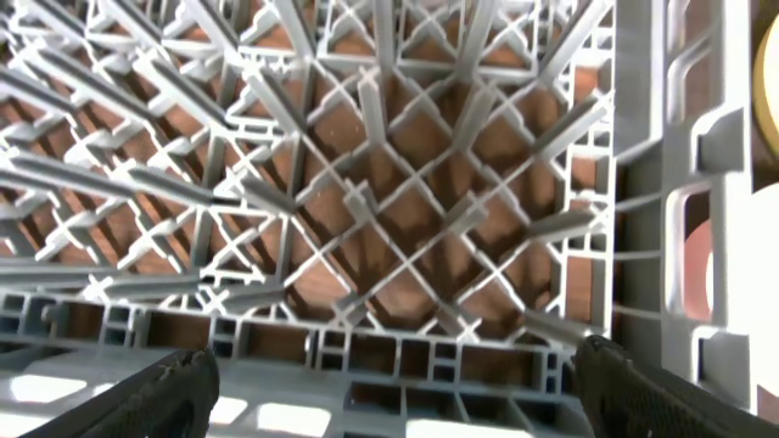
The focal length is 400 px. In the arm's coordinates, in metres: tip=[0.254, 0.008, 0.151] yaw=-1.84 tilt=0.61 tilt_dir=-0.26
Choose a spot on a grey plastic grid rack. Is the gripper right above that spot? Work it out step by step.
Grey plastic grid rack: at (79, 43)
Where the gripper would land: (390, 311)
Offset right in the image ~ -0.220 m
Offset up in the image ~ 0.180 m
Image right, in the arm's axes = (cos(yaw), sin(yaw)) = (cos(-1.84), sin(-1.84)) = (-0.266, -0.964)
Image up, in the arm's axes = (-sin(yaw), cos(yaw)) = (0.964, -0.266)
Move = offset right * image right + offset up * image up = -0.220 * (-0.266, -0.964) + 0.180 * (0.964, -0.266) = (0.232, 0.164) m
New position = tip + move = (0.254, 0.008) + (0.232, 0.164) = (0.486, 0.172) m
Distance to move = sqrt(0.232**2 + 0.164**2) = 0.284 m
Lined up (within 0.02 m)? 0.284 >= 0.02, so no
